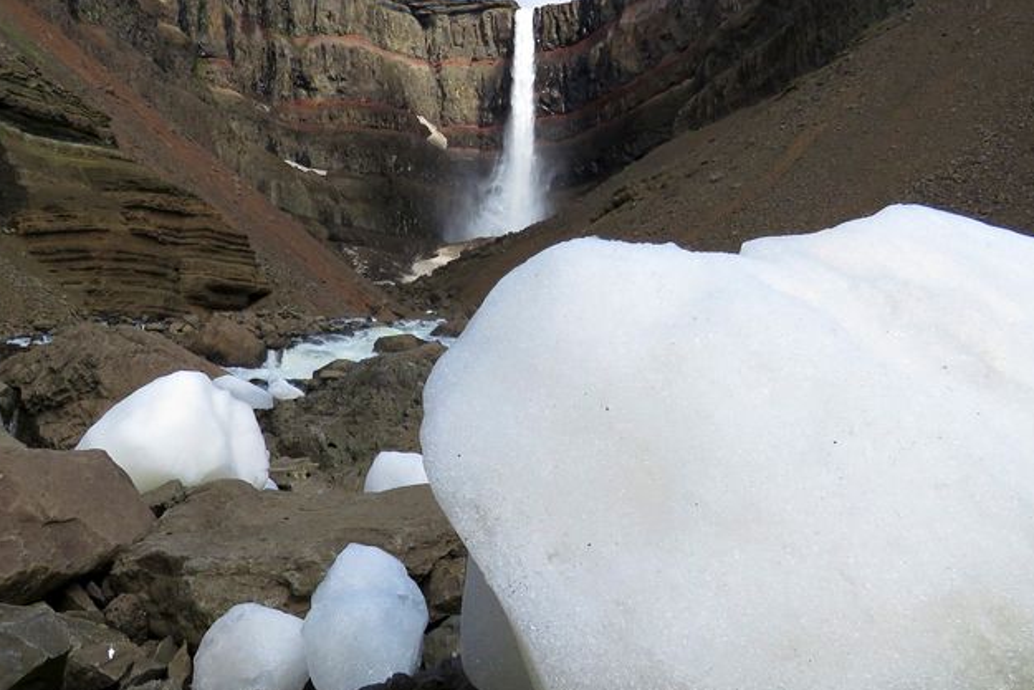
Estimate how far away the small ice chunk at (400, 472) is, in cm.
490.6
